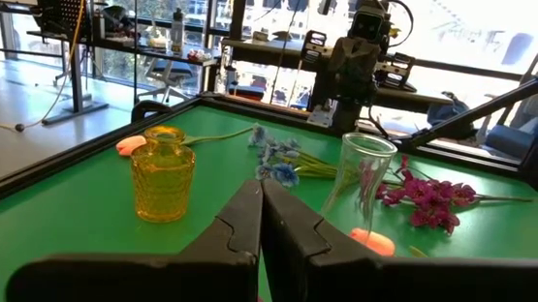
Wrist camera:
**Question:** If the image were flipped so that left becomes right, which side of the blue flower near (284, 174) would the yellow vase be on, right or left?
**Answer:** right

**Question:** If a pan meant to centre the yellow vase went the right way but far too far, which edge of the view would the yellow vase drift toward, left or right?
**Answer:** right

